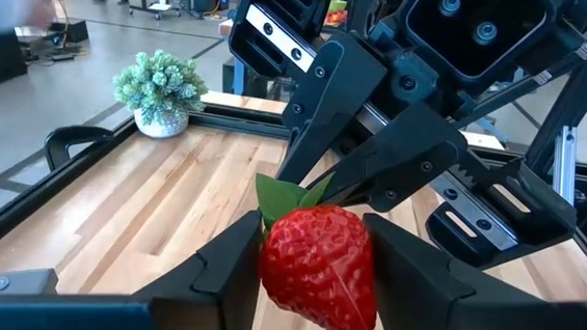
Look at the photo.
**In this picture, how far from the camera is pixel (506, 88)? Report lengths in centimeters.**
I'd say 54.8 centimeters.

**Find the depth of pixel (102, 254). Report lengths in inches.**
14.7 inches, roughly.

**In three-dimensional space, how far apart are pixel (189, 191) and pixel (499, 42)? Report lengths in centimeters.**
I'd say 43.6 centimeters.

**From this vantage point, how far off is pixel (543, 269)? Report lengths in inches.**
Estimated at 17.0 inches.

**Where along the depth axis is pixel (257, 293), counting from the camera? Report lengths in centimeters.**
Looks like 9.2 centimeters.

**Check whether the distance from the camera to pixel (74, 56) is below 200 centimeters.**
no

